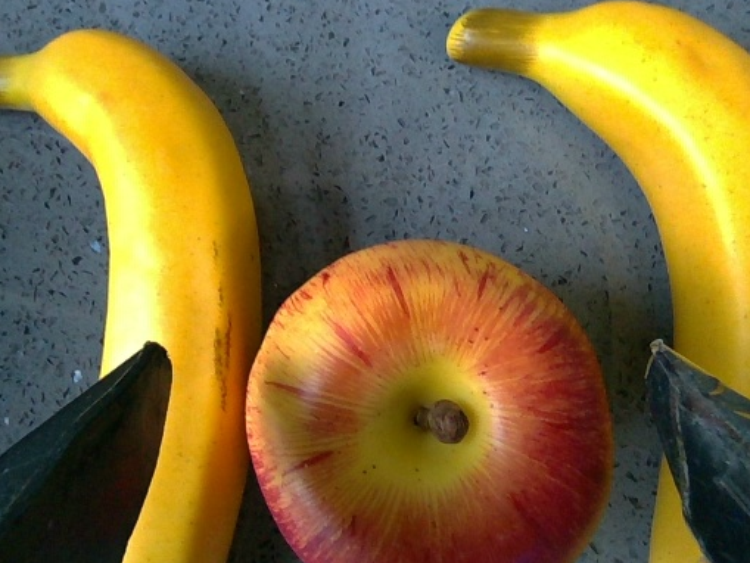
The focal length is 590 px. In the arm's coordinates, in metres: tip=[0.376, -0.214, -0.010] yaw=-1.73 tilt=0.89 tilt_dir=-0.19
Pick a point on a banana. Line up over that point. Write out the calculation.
Banana: pixel (155, 140)
Going straight down, the gripper lands at: (399, 366)
Gap right in the image: about -0.057 m
Gap up in the image: about 0.060 m
Image right, in the arm's axes = (cos(yaw), sin(yaw)) = (cos(-1.73), sin(-1.73)) = (-0.159, -0.987)
Image up, in the arm's axes = (-sin(yaw), cos(yaw)) = (0.987, -0.159)
Move = gap right * image right + gap up * image up = -0.057 * (-0.159, -0.987) + 0.060 * (0.987, -0.159) = (0.068, 0.047) m
Target = tip + move = (0.376, -0.214) + (0.068, 0.047) = (0.444, -0.167) m
Length of the move = sqrt(0.068^2 + 0.047^2) = 0.083 m
Lined up to begin with (within 0.02 m)? 0.083 >= 0.02, so no
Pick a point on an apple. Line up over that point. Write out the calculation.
Apple: pixel (430, 423)
Going straight down, the gripper lands at: (399, 366)
Gap right in the image: about 0.006 m
Gap up in the image: about -0.009 m
Image right, in the arm's axes = (cos(yaw), sin(yaw)) = (cos(-1.73), sin(-1.73)) = (-0.159, -0.987)
Image up, in the arm's axes = (-sin(yaw), cos(yaw)) = (0.987, -0.159)
Move = gap right * image right + gap up * image up = 0.006 * (-0.159, -0.987) + (-0.009) * (0.987, -0.159) = (-0.010, -0.004) m
Target = tip + move = (0.376, -0.214) + (-0.010, -0.004) = (0.366, -0.218) m
Length of the move = sqrt((-0.010)^2 + (-0.004)^2) = 0.011 m
Lined up to begin with (within 0.02 m)? 0.011 < 0.02, so yes
